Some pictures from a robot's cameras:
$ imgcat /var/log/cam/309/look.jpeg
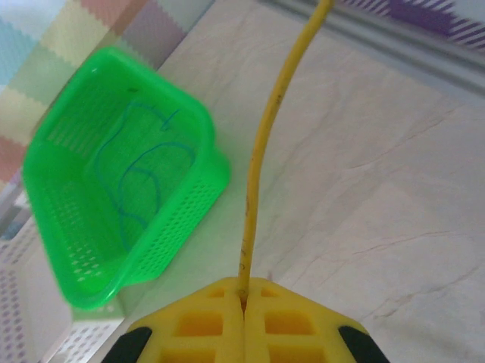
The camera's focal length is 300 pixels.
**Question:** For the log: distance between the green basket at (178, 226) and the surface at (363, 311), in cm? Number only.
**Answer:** 20.5

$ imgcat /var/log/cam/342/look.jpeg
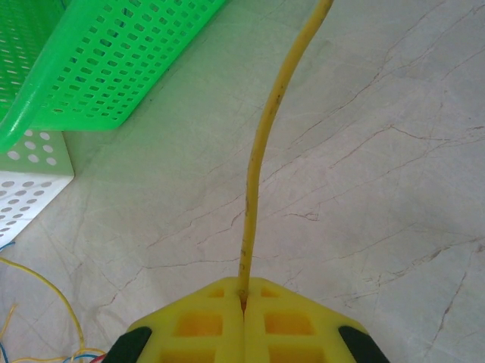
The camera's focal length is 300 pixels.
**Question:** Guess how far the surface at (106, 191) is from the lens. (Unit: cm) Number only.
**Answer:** 26.8

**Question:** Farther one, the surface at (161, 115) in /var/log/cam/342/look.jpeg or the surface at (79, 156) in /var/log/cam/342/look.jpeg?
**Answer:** surface at (79, 156) in /var/log/cam/342/look.jpeg

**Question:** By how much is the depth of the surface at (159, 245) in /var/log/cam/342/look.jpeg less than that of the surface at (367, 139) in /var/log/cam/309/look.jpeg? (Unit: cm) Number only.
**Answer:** 7.7

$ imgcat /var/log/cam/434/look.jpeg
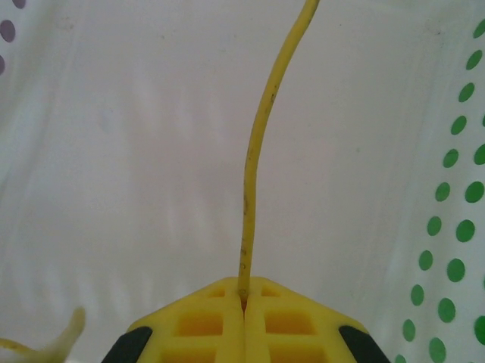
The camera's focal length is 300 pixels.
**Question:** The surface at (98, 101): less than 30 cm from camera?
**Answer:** yes

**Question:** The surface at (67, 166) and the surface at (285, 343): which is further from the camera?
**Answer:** surface at (67, 166)

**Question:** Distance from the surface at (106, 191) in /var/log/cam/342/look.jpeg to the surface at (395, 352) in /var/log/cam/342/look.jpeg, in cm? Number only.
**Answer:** 24.4

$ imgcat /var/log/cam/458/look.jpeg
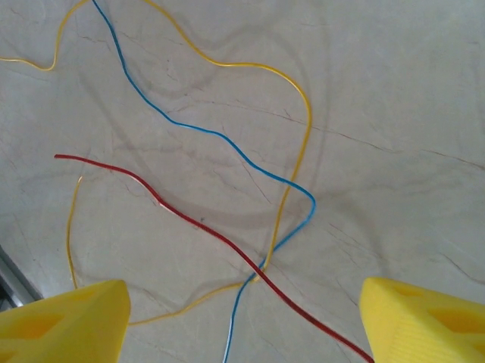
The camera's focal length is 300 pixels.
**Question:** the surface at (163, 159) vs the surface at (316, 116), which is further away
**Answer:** surface at (163, 159)

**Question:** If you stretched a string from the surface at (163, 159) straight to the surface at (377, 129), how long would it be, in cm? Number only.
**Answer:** 14.0

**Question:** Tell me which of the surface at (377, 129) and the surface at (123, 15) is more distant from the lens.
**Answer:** surface at (123, 15)

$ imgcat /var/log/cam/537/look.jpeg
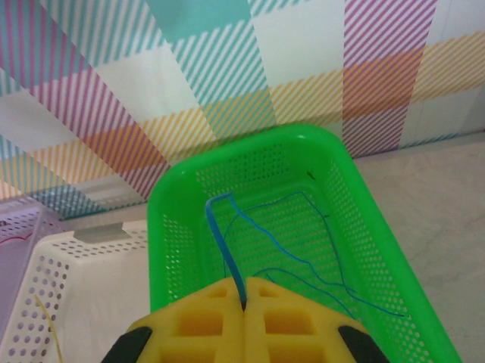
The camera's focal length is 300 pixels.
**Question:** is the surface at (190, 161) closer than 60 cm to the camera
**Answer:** yes

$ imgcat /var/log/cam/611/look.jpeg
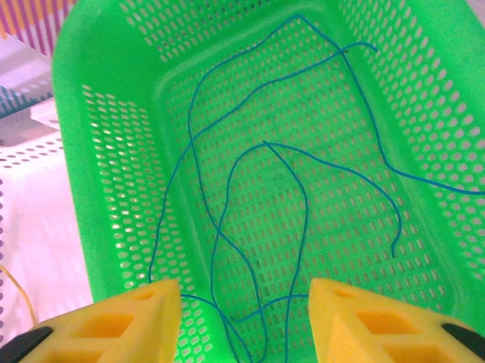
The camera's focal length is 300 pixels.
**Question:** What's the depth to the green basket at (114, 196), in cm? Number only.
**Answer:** 22.9

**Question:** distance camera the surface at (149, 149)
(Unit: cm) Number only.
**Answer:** 28.3

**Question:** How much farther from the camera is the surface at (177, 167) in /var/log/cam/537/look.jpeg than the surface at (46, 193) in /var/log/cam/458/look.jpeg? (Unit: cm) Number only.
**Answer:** 14.6

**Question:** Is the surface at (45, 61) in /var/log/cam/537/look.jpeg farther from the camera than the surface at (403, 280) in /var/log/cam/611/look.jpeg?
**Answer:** yes

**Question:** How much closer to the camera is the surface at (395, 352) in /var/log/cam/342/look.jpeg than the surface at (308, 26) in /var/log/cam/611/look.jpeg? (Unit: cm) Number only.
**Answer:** 12.0

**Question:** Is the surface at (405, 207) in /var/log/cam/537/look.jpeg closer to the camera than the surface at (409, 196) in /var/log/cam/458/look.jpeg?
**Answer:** no

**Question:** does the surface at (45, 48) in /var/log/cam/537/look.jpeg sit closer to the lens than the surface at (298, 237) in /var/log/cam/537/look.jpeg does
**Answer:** yes

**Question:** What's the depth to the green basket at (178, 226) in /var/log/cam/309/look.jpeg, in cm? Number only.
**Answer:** 33.9

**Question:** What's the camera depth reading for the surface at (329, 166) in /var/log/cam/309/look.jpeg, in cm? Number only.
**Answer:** 32.0

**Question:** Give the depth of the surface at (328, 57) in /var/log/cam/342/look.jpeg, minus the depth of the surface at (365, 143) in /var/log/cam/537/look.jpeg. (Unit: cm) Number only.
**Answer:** -27.8

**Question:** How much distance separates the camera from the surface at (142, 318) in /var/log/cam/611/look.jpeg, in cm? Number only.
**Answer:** 6.8

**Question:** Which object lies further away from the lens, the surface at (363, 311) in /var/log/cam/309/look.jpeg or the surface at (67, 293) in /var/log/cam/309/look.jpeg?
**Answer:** surface at (67, 293) in /var/log/cam/309/look.jpeg

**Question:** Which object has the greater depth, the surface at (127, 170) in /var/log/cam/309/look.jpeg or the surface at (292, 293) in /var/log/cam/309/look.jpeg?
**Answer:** surface at (127, 170) in /var/log/cam/309/look.jpeg

